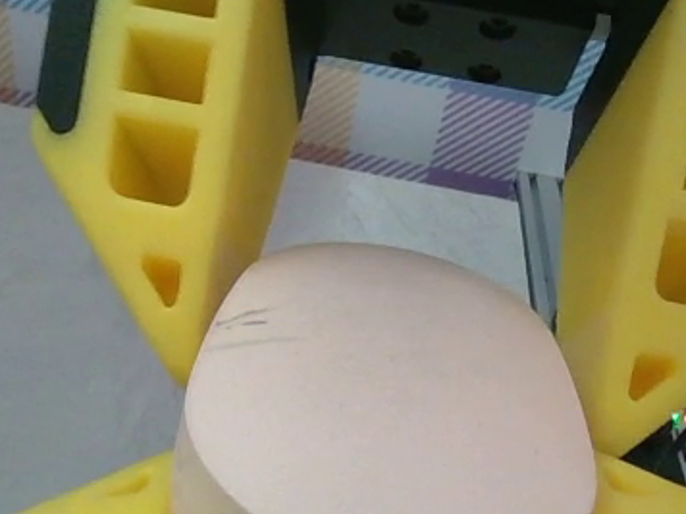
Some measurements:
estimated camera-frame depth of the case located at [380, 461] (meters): 0.063
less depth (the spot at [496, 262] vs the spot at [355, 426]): spot at [355, 426]
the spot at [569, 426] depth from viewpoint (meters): 0.072
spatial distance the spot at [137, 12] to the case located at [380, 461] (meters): 0.062
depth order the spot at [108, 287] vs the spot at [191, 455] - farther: spot at [108, 287]
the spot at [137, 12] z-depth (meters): 0.092
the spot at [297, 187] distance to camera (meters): 0.694
